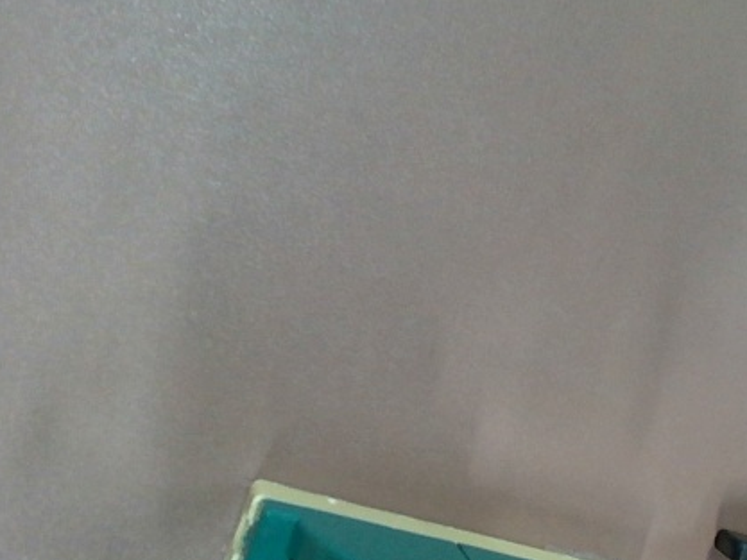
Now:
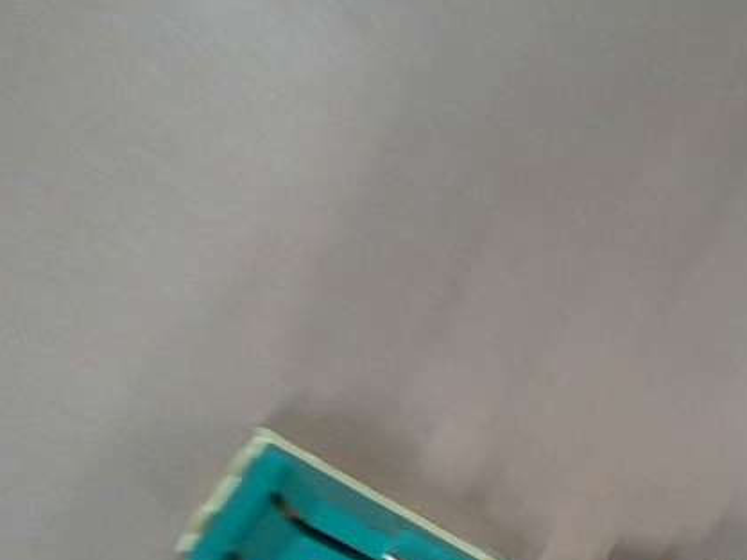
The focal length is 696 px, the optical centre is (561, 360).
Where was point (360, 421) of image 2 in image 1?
[381, 439]
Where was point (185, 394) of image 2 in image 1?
[145, 464]
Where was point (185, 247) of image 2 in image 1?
[85, 273]
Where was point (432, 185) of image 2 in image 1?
[389, 112]
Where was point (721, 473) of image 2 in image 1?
out of view
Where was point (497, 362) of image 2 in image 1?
[531, 321]
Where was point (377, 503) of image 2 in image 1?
[430, 537]
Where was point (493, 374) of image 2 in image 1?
[530, 338]
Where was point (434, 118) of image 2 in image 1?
[367, 23]
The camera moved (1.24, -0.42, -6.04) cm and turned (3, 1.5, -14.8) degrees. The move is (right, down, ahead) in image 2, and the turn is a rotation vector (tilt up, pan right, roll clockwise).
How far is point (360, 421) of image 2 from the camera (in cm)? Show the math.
Match in image 1: (381, 439)
Lens distortion: small
With the camera's turn undone = (381, 439) rotated by (-3, -1.5, 14.8) degrees = (341, 425)
Shift in x = 341 − 360 = -19 px
Pixels from centre = 341 − 561 = -220 px
Depth = (focal length × move right − pixels from centre × move ahead) ÷ shift = (696 × 1.24 − (-220) × (-6.04)) ÷ (-19) = (863.04 − 1328.8) ÷ (-19) = -465.76 ÷ (-19) = 24.5 cm
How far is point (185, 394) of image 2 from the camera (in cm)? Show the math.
Match in image 1: (145, 464)
Lens distortion: small
With the camera's turn undone = (145, 464) rotated by (-3, -1.5, 14.8) degrees = (100, 388)
Shift in x = 100 − 185 = -85 px
Pixels from centre = 100 − 561 = -461 px
Depth = (focal length × move right − pixels from centre × move ahead) ÷ shift = (696 × 1.24 − (-461) × (-6.04)) ÷ (-85) = (863.04 − 2784.44) ÷ (-85) = -1921.4 ÷ (-85) = 22.6 cm
